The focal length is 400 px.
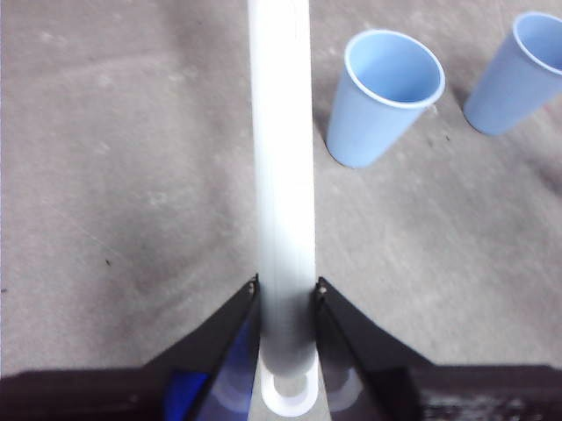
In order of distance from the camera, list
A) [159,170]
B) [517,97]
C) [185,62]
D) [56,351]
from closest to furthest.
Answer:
[56,351] → [159,170] → [517,97] → [185,62]

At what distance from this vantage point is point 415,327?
0.337 m

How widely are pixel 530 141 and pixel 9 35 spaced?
1.887ft

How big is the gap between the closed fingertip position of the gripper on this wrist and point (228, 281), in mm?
201

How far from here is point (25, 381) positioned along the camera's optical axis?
0.055 meters

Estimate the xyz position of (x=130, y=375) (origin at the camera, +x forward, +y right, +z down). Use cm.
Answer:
(5.6, -2.2, 2.3)

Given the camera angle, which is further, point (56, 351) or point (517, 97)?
point (517, 97)

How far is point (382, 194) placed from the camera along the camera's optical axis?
0.393m

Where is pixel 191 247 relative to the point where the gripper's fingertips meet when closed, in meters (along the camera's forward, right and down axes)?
(0.201, -0.080, 0.004)

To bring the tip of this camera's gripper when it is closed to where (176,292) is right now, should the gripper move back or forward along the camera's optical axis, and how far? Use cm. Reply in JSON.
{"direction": "forward", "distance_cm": 18.2}

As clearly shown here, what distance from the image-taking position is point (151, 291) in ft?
1.024

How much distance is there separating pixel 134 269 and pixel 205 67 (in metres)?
0.233

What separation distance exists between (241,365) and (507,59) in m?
0.390

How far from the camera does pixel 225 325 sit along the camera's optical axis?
0.316 feet

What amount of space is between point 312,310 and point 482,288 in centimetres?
29.7

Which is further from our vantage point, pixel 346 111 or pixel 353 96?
pixel 346 111

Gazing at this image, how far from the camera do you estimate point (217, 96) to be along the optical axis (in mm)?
414

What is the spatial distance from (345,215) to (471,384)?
0.323 m

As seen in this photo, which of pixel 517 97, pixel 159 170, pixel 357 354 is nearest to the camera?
pixel 357 354

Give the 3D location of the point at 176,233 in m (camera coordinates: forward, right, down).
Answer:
(0.337, -0.094, 0.019)

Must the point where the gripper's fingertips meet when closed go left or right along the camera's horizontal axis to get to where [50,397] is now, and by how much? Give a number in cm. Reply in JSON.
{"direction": "left", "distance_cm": 3.1}

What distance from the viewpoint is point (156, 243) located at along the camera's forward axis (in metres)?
0.330

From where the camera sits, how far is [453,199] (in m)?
0.404

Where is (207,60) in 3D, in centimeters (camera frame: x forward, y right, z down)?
(43.4, -8.7, -16.4)

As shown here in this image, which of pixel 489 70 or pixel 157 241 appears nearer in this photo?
pixel 157 241

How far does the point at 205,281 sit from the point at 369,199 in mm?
173

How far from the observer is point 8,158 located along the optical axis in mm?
343
